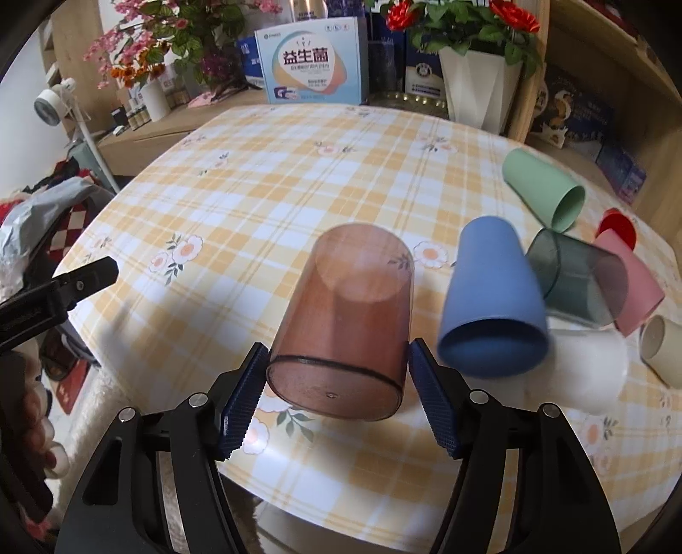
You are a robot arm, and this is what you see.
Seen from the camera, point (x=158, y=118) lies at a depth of 798 millimeters.
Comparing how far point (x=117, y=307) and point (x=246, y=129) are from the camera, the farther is point (x=246, y=129).
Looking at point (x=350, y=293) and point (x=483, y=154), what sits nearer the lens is point (x=350, y=293).
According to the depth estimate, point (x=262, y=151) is 353 millimeters from the camera.
